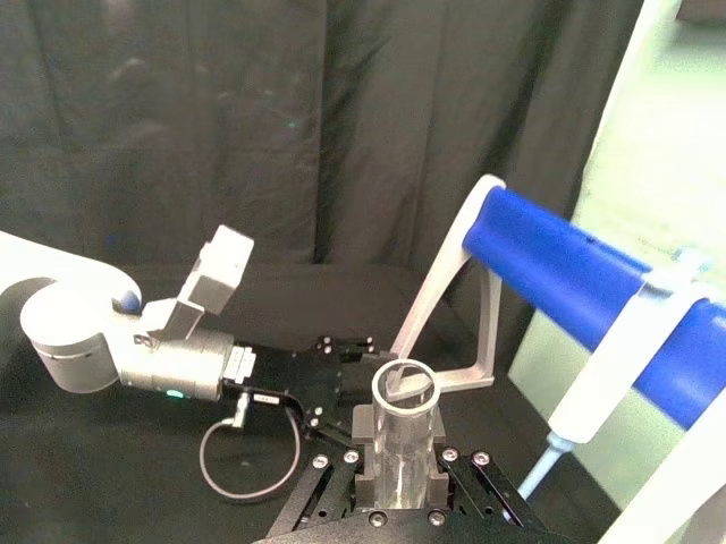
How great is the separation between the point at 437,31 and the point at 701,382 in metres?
0.620

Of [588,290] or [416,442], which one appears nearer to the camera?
[416,442]

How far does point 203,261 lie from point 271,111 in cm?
48.1

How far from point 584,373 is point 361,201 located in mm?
579

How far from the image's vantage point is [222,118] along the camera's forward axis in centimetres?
67.1

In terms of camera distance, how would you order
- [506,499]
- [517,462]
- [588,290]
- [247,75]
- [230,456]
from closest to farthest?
[506,499]
[588,290]
[230,456]
[517,462]
[247,75]

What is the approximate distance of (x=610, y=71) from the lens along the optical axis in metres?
0.753

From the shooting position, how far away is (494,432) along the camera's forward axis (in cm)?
52.1

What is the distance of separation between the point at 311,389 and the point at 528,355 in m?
0.781

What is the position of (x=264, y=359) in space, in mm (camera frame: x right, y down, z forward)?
(-83, 75, 383)

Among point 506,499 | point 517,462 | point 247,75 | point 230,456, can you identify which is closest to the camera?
point 506,499

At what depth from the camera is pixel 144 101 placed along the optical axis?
2.093ft

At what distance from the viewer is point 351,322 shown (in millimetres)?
685

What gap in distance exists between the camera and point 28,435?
421mm

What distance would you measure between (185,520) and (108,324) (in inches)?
7.04

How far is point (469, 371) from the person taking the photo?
595mm

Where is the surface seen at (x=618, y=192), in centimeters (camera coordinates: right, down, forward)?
(45.3, -14.3, 78.2)

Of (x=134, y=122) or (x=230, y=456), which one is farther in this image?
(x=134, y=122)

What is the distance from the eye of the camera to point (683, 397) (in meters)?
0.261

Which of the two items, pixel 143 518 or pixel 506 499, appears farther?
pixel 143 518

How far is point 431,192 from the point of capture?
2.712 feet

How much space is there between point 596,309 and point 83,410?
48.9 centimetres

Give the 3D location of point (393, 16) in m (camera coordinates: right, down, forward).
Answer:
(0.047, -0.385, 0.666)
